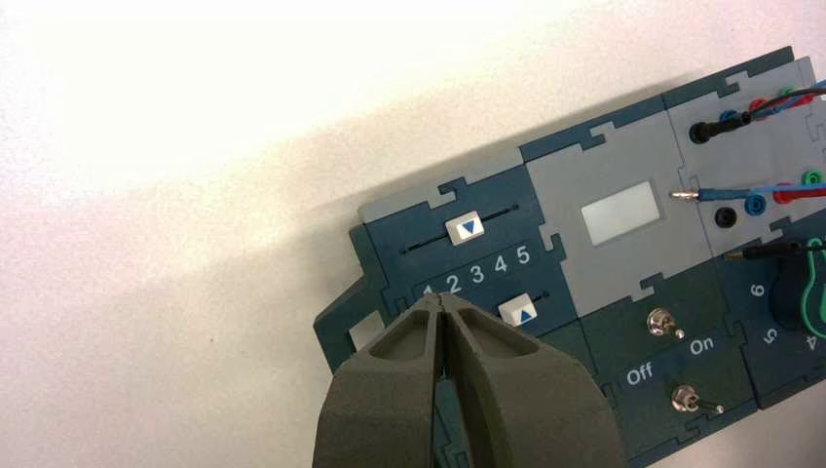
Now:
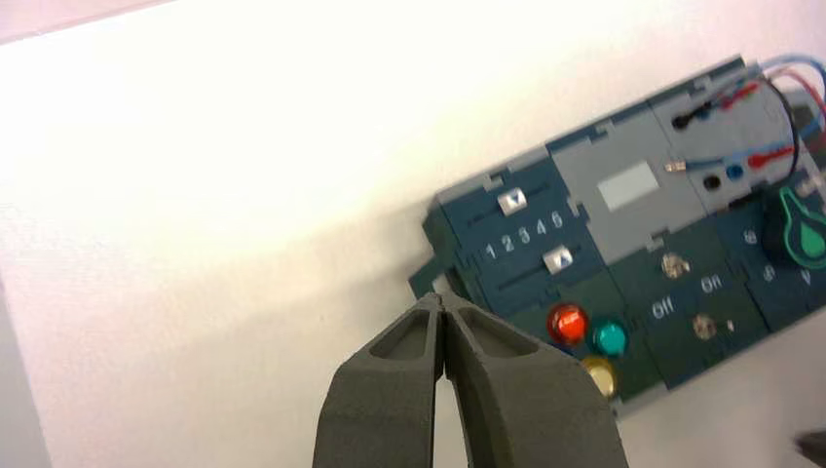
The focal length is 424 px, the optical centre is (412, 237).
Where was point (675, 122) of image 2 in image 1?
[694, 132]
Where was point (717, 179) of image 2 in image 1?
[732, 213]
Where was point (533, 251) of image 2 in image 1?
[486, 293]
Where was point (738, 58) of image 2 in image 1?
[788, 53]
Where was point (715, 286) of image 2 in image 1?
[705, 347]
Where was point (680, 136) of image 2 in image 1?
[697, 152]
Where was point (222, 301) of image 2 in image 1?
[74, 312]
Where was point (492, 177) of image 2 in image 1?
[441, 188]
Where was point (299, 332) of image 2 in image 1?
[181, 356]
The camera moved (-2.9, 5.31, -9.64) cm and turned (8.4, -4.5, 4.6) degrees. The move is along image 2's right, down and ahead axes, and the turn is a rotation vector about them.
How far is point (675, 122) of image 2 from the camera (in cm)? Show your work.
Same point in image 1: (694, 132)
Lens distortion: small
Corrected for the turn = (694, 132) rotated by (-8.4, 4.5, -4.6) degrees = (728, 168)
Disparity in x = 728 - 675 = 53 px
Pixels from centre = 728 - 412 = 316 px
Depth = (focal length · move right - pixels from centre · move ahead) / disparity = (424 · (-2.9) - 316 · (-9.64)) / 53 = (-1229.6 - (-3046.24)) / 53 = 1816.64 / 53 = 34.3 cm
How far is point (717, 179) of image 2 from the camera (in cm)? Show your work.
Same point in image 1: (732, 213)
Lens distortion: small
Corrected for the turn = (732, 213) rotated by (-8.4, 4.5, -4.6) degrees = (786, 247)
Disparity in x = 786 - 717 = 69 px
Pixels from centre = 786 - 412 = 374 px
Depth = (focal length · move right - pixels from centre · move ahead) / disparity = (424 · (-2.9) - 374 · (-9.64)) / 69 = (-1229.6 - (-3605.36)) / 69 = 2375.76 / 69 = 34.4 cm
